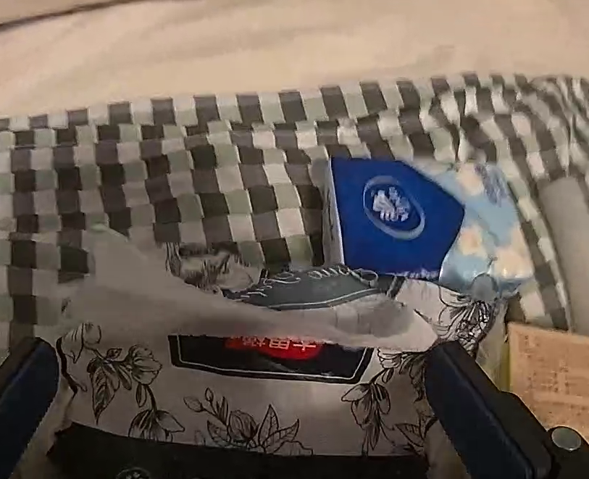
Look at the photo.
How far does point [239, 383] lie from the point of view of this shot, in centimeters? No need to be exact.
It's roughly 11 cm from the lens.
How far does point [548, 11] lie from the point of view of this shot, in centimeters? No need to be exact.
It's roughly 29 cm from the lens.
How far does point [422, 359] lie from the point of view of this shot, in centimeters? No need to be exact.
It's roughly 11 cm from the lens.
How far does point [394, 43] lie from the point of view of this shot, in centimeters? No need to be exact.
It's roughly 23 cm from the lens.
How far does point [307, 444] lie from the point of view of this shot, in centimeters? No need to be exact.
It's roughly 11 cm from the lens.
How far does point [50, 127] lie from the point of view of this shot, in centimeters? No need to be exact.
It's roughly 17 cm from the lens.
